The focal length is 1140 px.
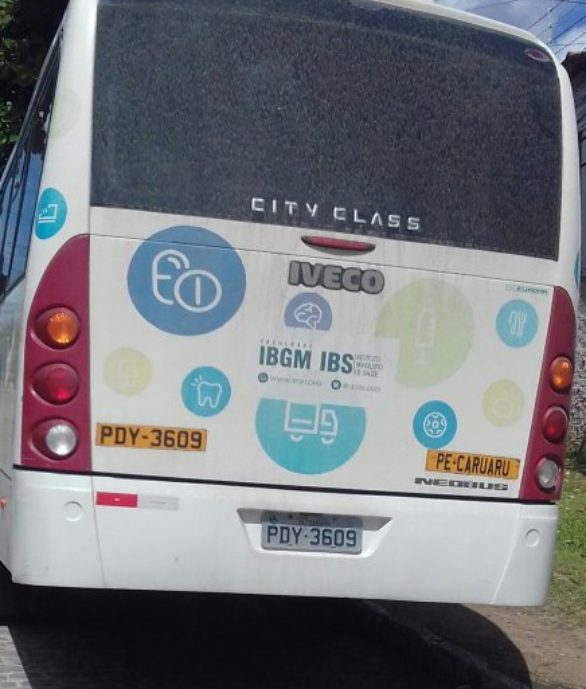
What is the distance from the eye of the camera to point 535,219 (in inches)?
192

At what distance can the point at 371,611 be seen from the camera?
21.9ft

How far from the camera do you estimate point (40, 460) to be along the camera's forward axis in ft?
14.1

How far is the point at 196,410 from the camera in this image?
14.5ft

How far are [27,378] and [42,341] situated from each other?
148 mm

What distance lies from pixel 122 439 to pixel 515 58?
240 centimetres

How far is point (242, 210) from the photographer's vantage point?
4466 millimetres

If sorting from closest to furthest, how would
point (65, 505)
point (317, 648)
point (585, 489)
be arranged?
point (65, 505) < point (317, 648) < point (585, 489)

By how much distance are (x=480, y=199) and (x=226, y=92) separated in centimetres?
115

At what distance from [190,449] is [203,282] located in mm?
643

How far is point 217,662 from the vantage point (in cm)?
584

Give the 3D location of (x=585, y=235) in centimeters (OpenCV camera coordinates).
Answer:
(407, -152, 1590)

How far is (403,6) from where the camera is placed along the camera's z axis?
195 inches

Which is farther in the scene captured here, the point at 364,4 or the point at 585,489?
the point at 585,489

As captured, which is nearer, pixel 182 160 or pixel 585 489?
pixel 182 160

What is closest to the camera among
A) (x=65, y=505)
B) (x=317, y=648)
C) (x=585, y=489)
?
(x=65, y=505)

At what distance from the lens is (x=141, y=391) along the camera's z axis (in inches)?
171

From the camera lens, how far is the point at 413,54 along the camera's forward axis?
4835 mm

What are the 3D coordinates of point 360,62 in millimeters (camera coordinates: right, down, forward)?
(284, -1179, 4753)

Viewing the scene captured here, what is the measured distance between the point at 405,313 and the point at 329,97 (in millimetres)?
940

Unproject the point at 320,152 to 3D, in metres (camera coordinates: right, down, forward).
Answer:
(0.11, -0.78, 4.60)

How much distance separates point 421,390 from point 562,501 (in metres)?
6.92

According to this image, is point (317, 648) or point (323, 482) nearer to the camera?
point (323, 482)
